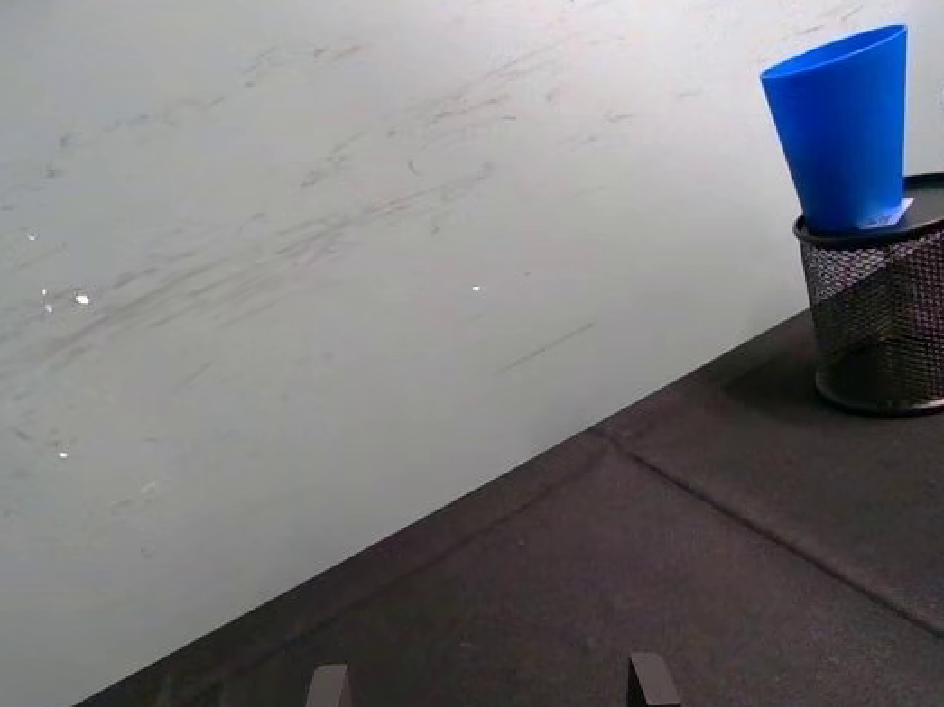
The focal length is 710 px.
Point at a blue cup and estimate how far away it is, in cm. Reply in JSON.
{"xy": [838, 94], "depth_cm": 32.0}
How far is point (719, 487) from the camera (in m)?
0.367
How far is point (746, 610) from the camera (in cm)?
29.2
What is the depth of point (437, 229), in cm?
66.9
